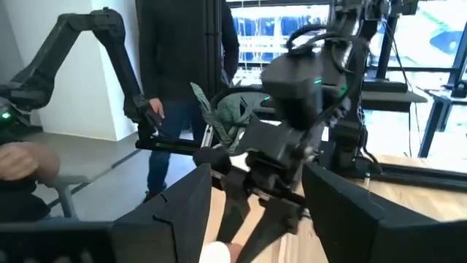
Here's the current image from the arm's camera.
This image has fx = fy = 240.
The fingertips will meet the white cap seen at [214, 252] after a gripper-frame move of 3.0 centimeters to the left, 10.1 centimeters down and 4.7 centimeters forward.
